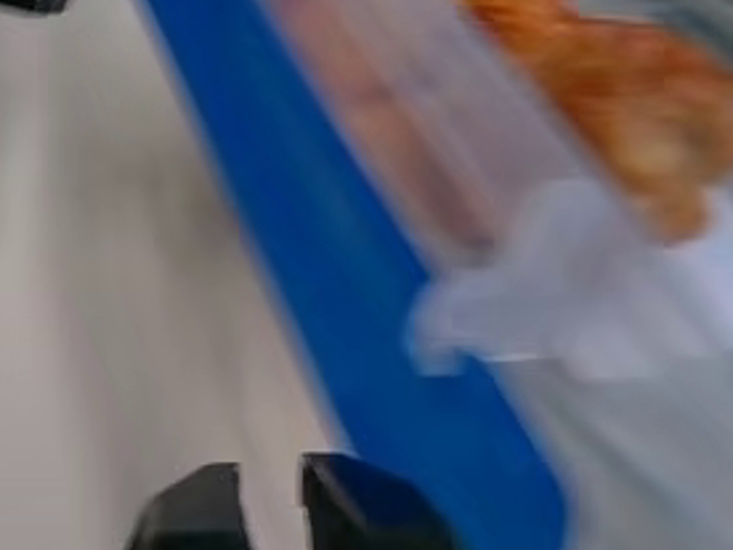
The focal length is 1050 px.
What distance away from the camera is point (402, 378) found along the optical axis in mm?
134

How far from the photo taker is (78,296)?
0.709 feet

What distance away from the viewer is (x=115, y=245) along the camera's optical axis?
0.750ft

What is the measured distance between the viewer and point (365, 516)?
79mm

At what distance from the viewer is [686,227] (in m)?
0.211

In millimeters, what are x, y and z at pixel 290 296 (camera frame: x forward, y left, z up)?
(151, 11, -3)

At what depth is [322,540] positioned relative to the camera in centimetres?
8.1

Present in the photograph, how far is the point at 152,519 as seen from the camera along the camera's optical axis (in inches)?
3.11

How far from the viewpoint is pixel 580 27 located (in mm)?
225

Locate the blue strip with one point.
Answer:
(370, 290)
